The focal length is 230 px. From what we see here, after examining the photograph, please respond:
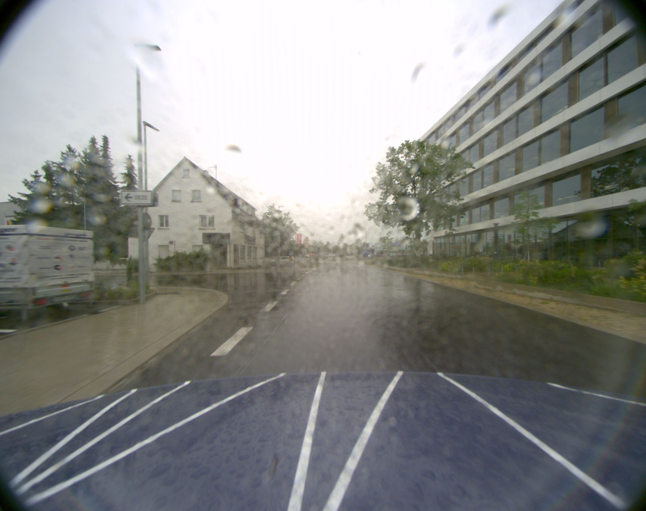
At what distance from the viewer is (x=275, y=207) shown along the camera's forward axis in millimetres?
46342

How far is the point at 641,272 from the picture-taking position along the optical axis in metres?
6.88

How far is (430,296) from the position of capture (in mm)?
9333

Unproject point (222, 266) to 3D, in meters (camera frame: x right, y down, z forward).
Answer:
(-11.50, 0.90, 25.58)

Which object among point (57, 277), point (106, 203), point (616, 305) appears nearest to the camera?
point (57, 277)

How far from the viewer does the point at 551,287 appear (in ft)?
27.8

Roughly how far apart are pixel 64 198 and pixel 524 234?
48.0 metres

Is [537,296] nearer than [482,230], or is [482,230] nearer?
[537,296]

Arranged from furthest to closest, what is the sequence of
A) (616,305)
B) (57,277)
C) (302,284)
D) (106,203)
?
1. (106,203)
2. (302,284)
3. (616,305)
4. (57,277)

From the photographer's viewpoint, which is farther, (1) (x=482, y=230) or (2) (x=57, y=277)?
(1) (x=482, y=230)

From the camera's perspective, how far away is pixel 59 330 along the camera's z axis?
5.00m

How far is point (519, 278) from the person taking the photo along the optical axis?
31.5ft

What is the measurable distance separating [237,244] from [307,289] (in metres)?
17.4

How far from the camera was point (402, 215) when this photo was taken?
26.1 m

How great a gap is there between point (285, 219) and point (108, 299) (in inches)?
1630

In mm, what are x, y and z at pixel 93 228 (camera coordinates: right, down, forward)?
(-25392, -3254, 24963)

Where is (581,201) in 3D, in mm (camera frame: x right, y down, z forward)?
(23939, -5209, 21125)

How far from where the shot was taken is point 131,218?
86.2 feet

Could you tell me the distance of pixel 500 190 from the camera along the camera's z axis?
28.4 m

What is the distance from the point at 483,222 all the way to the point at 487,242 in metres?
2.96

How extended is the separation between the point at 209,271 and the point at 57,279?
62.7 ft

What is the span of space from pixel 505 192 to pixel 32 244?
39.0m
